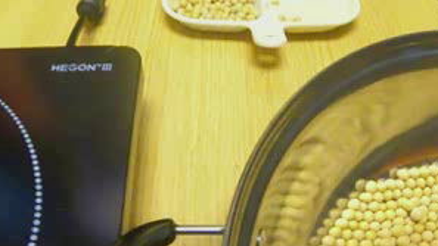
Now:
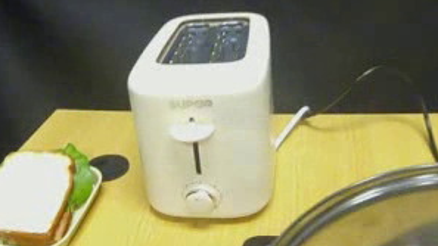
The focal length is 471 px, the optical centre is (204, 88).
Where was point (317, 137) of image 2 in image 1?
out of view
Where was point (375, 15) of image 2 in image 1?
out of view
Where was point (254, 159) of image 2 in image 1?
out of view
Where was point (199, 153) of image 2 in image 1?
out of view
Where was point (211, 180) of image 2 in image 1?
out of view
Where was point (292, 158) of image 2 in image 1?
out of view
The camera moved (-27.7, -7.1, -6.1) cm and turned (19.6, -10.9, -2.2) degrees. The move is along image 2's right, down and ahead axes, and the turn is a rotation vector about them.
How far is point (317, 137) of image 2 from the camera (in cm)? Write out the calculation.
Same point in image 1: out of view, so can't triangulate
Depth by eye ≈ 57.5 cm
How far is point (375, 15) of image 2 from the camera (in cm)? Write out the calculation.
Same point in image 1: out of view, so can't triangulate
Depth by eye ≈ 62.6 cm
